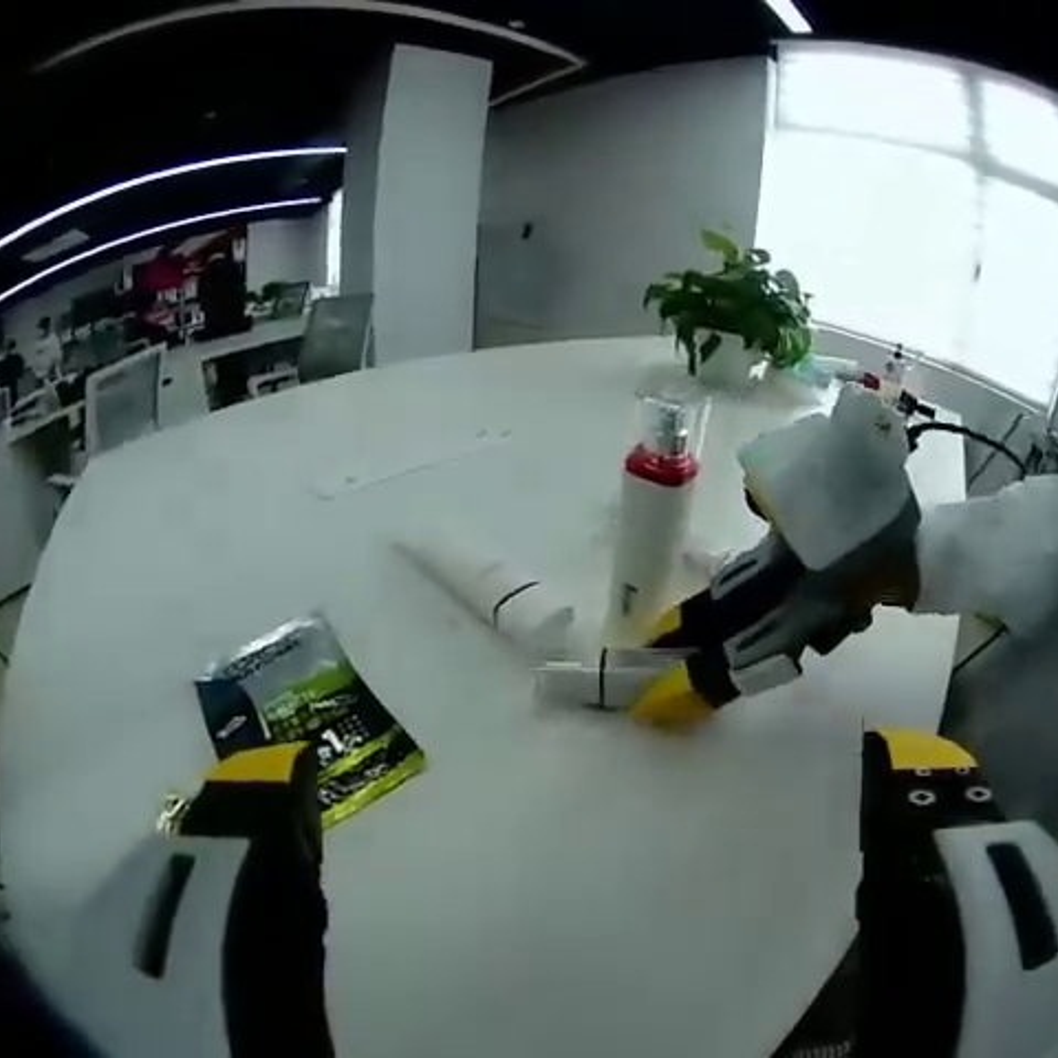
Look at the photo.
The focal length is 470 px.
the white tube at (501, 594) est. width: 0.04 metres
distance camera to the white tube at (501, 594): 0.30 metres
